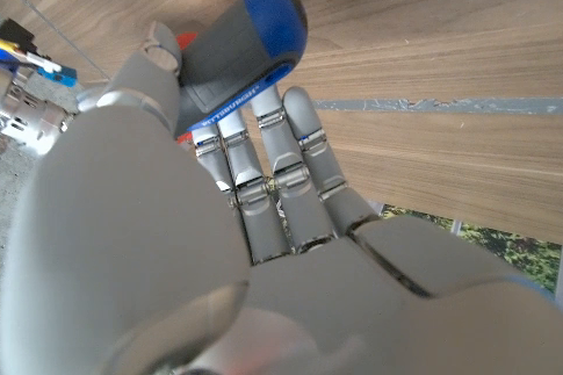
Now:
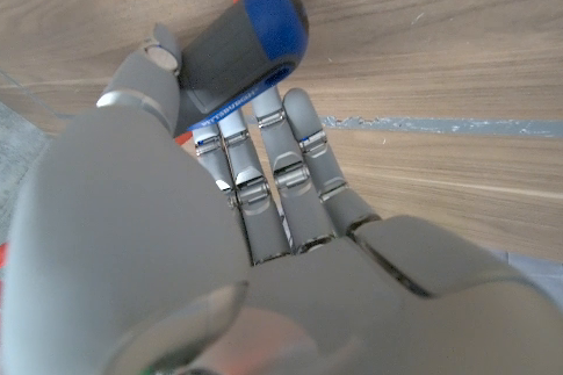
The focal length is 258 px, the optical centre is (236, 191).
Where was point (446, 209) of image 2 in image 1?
[536, 202]
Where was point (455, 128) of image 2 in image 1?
[551, 108]
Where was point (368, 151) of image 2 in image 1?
[442, 136]
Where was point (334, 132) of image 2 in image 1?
[404, 116]
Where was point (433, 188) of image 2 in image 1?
[520, 178]
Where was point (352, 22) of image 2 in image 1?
[433, 2]
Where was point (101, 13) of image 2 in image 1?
[189, 11]
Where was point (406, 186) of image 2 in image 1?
[486, 174]
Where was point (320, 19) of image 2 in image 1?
[399, 1]
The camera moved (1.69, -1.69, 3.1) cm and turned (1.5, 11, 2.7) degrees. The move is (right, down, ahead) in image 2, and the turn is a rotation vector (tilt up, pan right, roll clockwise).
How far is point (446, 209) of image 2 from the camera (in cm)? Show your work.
In image 1: (536, 202)
Lens distortion: small
With the camera's turn undone = (536, 202) rotated by (-1.5, -11, -2.7) degrees = (440, 196)
Disparity in y = 196 − 209 = -13 px
Pixels from centre = 196 − 191 = 5 px
Depth = (focal length × move down − pixels from centre × move ahead) / disparity = (258 × (-1.69) − 5 × 3.1) / (-13) = (-436.02 − 15.5) / (-13) = -451.52 / (-13) = 34.7 cm
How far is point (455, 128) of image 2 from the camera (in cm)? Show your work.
In image 1: (551, 108)
Lens distortion: small, but non-square pixels can throw off triangulation
Depth by eye ≈ 24.1 cm
